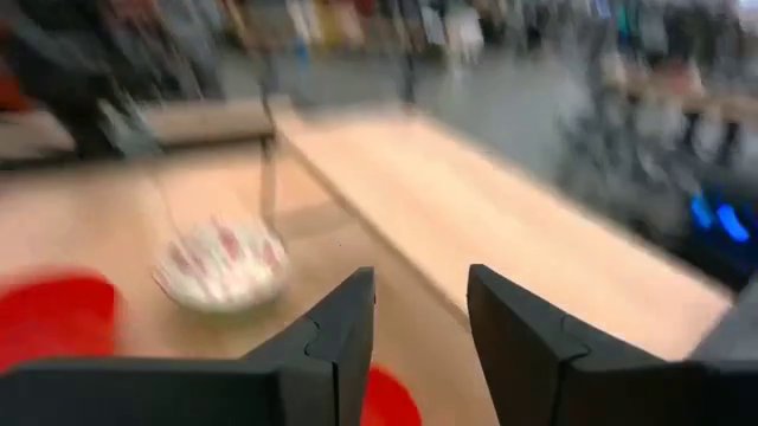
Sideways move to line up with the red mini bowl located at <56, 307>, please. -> Left 30.5cm
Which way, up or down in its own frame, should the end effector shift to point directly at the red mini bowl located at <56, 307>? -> Down
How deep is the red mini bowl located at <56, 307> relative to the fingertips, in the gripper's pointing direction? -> 19.3cm
